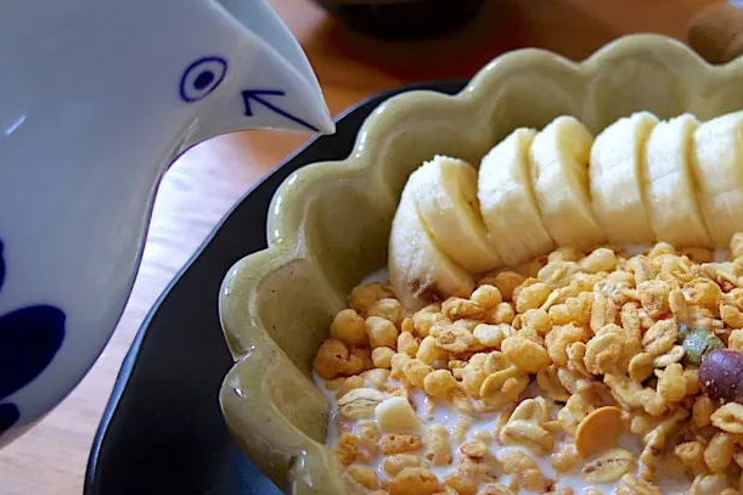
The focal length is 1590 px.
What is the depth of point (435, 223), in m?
0.30
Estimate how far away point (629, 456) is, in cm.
26.8
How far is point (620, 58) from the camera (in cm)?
33.0
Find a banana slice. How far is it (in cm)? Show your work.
Position in the image: (512, 201)
Edges: (505, 139), (519, 263)
Size in the image = √((519 - 505)² + (263 - 139)²) = 125 px
True size ≈ 2.4 cm
Distance = focal length × true size / size in the image = 1590 × 2.4 / 125 = 30.5 cm
